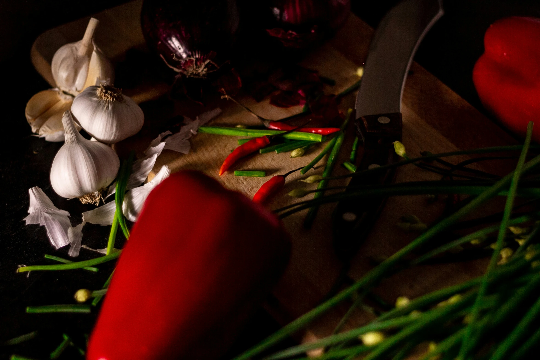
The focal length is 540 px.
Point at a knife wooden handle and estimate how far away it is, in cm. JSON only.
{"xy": [367, 208], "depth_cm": 31.4}
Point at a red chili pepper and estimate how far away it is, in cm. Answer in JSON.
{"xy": [303, 129], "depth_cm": 37.8}
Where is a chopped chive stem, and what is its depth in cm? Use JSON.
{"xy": [261, 133], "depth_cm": 37.2}
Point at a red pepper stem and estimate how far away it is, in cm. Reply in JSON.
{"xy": [248, 110], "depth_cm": 37.9}
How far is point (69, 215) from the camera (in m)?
0.355
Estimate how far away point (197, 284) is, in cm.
26.5
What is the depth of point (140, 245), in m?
0.276
